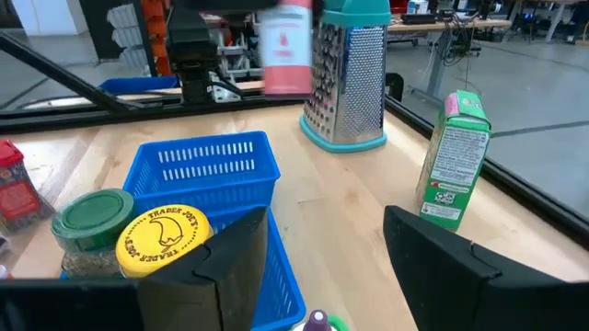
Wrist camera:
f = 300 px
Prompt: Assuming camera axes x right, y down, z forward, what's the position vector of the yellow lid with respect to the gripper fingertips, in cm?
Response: [-8.1, 1.5, 5.5]

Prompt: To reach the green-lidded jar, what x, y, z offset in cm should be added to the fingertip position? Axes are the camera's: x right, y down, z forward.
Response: [-13.0, 1.2, 6.1]

